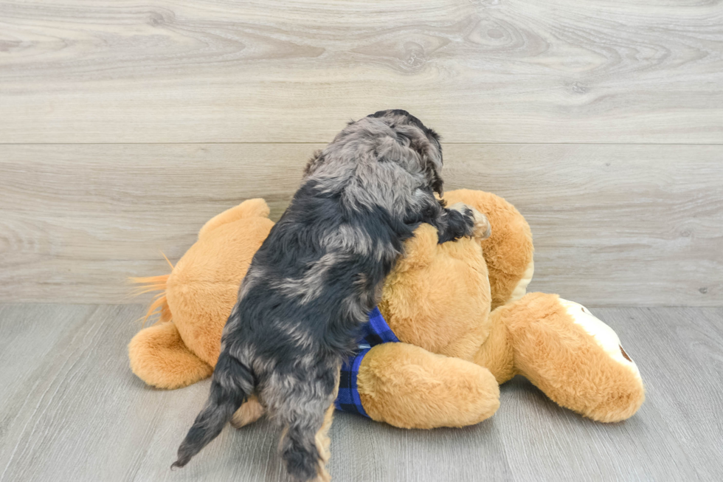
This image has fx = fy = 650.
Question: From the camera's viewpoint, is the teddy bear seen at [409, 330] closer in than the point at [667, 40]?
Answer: yes

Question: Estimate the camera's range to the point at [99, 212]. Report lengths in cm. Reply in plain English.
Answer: Close to 83.7 centimetres.

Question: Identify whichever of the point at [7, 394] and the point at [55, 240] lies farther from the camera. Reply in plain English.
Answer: The more distant is the point at [55, 240].

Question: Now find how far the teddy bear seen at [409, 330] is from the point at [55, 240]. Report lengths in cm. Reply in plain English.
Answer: 50.4 centimetres

